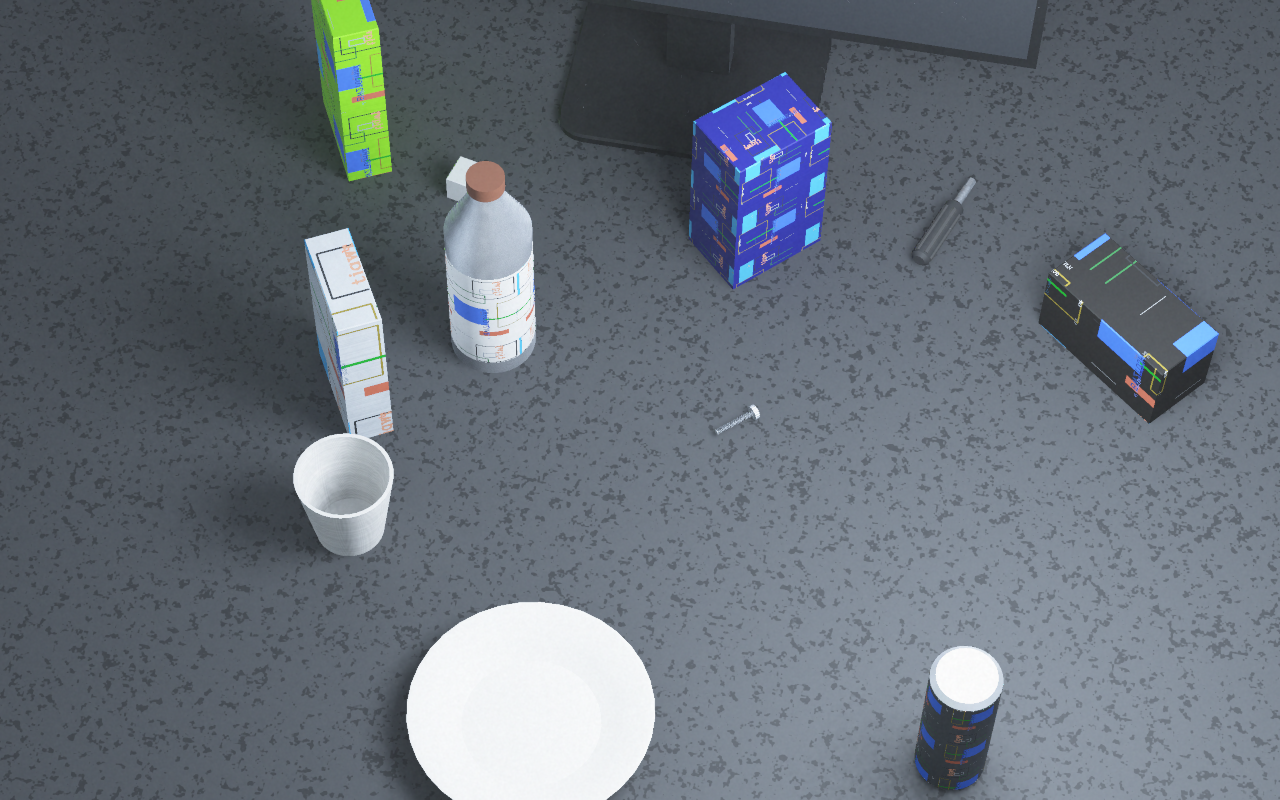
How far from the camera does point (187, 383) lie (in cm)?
245.6

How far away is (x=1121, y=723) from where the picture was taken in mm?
2292

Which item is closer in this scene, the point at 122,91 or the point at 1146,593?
the point at 1146,593

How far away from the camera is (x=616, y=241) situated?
8.333 ft

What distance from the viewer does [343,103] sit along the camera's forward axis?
248.6cm

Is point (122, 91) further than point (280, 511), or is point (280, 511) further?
point (122, 91)

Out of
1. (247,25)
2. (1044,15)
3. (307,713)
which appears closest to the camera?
(307,713)

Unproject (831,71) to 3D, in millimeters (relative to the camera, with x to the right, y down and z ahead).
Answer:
(168, -288, 2645)

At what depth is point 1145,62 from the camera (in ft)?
8.709

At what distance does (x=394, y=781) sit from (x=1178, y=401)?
710 millimetres

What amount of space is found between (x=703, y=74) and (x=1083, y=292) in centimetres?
41.2

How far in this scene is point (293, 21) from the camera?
2670 mm

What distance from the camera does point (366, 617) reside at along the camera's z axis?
2336mm

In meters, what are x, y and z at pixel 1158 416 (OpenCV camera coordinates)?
(0.420, 0.013, 2.445)

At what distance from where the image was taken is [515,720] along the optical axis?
7.492ft

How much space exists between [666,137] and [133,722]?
0.691 metres

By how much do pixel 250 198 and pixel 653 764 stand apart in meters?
0.632

